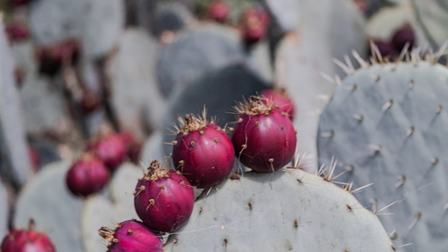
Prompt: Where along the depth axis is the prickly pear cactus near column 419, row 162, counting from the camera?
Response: 86.9 centimetres from the camera.

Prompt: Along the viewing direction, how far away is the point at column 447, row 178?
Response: It's roughly 86.5 centimetres from the lens.

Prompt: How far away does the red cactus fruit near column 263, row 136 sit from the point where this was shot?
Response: The red cactus fruit near column 263, row 136 sits about 71.7 centimetres away.

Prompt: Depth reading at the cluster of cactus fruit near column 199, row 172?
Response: I'd estimate 70.9 centimetres.

